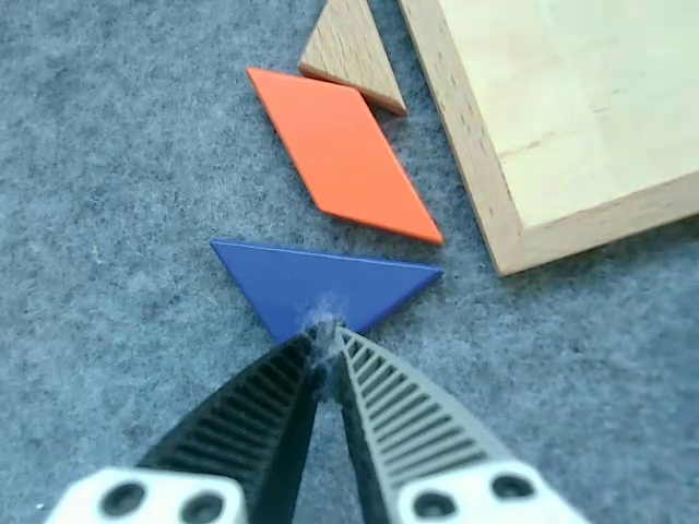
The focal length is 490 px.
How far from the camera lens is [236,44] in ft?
0.51

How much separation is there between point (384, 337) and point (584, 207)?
0.204 feet

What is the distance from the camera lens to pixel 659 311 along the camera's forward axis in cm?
12.4

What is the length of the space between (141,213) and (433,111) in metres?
0.10

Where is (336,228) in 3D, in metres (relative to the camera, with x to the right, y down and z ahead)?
(-0.003, -0.010, 0.144)

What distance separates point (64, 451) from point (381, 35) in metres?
0.16

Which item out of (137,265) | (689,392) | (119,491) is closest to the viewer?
(119,491)

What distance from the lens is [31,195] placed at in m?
0.17

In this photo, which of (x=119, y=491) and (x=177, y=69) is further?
(x=177, y=69)

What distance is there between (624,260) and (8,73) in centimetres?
20.6

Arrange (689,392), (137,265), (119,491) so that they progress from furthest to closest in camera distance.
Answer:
(137,265) → (689,392) → (119,491)

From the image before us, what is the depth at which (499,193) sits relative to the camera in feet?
0.42

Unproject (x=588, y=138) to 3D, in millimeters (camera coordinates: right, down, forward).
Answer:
(62, -32, 128)

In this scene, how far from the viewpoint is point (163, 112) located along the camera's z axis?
157mm

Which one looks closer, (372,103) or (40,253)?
(372,103)

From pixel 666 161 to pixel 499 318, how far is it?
0.06 metres

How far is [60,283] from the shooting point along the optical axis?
0.524 ft

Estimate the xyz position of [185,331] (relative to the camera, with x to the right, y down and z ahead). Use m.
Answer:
(-0.049, 0.021, 0.149)

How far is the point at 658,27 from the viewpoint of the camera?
127mm

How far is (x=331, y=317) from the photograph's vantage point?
13.1 cm

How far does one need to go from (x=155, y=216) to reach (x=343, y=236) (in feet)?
0.20

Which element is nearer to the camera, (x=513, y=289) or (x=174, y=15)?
(x=513, y=289)

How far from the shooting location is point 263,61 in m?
0.15
